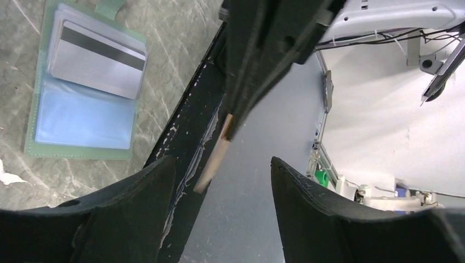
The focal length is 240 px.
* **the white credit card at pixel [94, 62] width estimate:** 5.4 cm
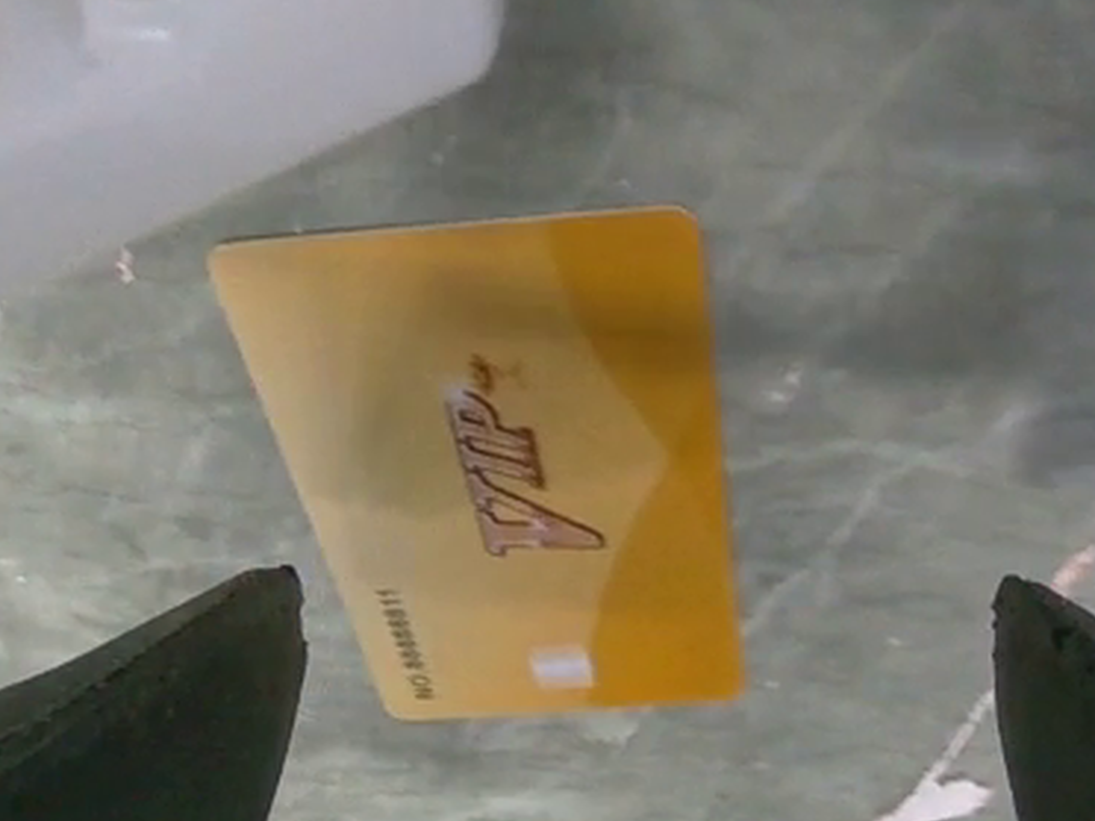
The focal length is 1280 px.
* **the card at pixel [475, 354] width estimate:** 5.4 cm
